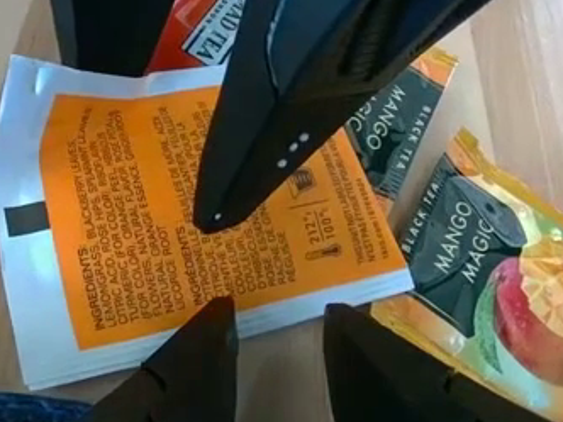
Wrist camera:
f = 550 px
> closer to camera: point (307,129) or point (406,90)? Tell me briefly.
Going with point (307,129).
> What depth does the camera see point (129,51) at? Answer in a sentence.
I'd say 11.6 centimeters.
> I'm checking: point (151,397) further than 11 centimeters from the camera? Answer yes or no.
no
> Looking at this photo, what's the depth of point (21,211)? Answer in a sentence.
I'd estimate 10.4 centimeters.
> From this vantage point, how far off is point (27,382)? Tell me briefly.
Looks like 9.1 centimeters.
